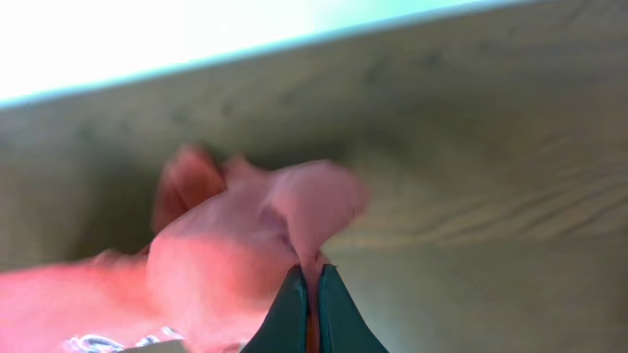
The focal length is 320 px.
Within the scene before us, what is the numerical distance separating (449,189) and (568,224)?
13.6 cm

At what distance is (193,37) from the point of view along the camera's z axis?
0.524 meters

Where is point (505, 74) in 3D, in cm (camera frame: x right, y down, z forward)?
(27.1, -14.1, 43.9)

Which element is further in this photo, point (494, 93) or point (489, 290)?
point (494, 93)

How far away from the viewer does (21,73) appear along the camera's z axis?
591 mm

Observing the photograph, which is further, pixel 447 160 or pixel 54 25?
pixel 54 25

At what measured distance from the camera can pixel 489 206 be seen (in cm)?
39.8

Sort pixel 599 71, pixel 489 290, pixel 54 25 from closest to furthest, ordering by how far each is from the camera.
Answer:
pixel 489 290
pixel 599 71
pixel 54 25

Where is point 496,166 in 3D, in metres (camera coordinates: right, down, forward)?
(0.239, -0.012, 0.409)

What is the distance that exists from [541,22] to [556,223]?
0.287 m

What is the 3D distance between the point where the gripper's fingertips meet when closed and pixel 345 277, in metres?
0.336

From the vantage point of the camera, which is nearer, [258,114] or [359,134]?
[359,134]

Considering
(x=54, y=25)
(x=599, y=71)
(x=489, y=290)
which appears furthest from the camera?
(x=54, y=25)

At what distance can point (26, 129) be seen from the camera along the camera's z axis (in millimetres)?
625

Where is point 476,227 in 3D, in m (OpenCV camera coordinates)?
(0.206, 0.066, 0.395)

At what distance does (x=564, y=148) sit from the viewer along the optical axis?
1.300 feet

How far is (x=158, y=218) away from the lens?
49.9cm

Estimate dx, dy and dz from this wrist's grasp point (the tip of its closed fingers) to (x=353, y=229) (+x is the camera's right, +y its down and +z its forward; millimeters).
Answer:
(57, 39, 333)

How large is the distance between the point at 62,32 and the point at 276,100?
1.163 ft

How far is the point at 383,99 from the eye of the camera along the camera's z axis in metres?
0.470

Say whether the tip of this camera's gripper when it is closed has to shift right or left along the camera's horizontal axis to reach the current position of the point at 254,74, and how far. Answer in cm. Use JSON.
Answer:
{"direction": "left", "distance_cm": 9.5}

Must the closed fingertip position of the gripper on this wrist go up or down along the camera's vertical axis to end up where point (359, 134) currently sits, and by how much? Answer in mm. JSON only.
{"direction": "up", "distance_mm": 94}

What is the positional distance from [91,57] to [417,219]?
1.991 feet

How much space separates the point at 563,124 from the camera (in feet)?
1.327

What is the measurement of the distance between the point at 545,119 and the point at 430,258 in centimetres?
23.7

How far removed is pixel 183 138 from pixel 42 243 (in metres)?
0.302

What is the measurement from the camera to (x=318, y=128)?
1.577ft
